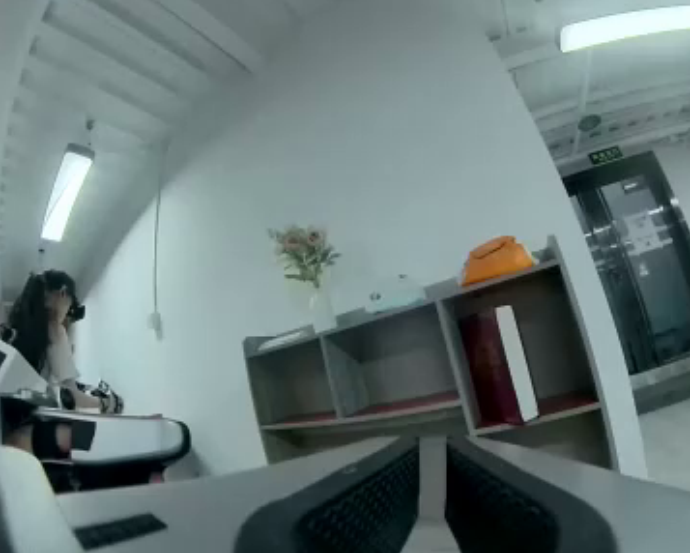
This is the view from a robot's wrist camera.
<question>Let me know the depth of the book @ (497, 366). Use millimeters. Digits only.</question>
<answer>464</answer>
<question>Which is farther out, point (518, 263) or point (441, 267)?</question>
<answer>point (441, 267)</answer>
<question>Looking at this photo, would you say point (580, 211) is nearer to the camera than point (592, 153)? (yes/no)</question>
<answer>No</answer>
